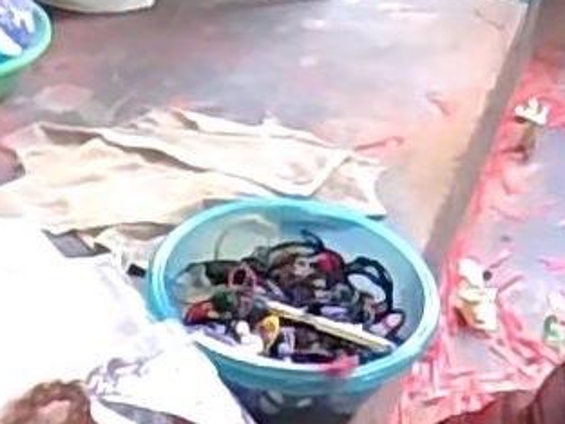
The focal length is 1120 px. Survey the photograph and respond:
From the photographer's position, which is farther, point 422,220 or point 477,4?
point 477,4

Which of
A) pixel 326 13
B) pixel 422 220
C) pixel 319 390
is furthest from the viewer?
pixel 326 13

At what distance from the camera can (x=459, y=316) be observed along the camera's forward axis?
50.65 inches

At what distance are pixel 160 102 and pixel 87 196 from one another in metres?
0.204

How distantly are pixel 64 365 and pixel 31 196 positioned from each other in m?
0.249

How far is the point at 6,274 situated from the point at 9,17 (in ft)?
1.193

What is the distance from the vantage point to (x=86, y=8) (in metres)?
1.422

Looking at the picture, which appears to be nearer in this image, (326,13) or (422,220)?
(422,220)

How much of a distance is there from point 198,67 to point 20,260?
0.425 m

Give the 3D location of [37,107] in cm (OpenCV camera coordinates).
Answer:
(-26.6, -11.3, 121.1)

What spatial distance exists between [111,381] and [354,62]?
2.481 ft

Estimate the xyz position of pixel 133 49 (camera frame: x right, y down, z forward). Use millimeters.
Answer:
(-179, -194, 1339)

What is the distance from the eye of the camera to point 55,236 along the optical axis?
1.017m

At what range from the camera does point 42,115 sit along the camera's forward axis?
1.193 meters

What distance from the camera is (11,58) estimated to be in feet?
3.789

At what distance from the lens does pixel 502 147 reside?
1611 mm

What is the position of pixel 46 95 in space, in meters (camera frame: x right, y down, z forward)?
(-0.262, -0.129, 1.236)

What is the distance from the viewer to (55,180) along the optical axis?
3.556ft

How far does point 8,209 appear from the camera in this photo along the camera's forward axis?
103.3cm

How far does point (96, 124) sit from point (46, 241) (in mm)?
217

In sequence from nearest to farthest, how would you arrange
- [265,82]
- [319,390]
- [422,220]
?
1. [319,390]
2. [422,220]
3. [265,82]

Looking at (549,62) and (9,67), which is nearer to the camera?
(9,67)

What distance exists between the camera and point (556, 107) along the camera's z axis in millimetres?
1729
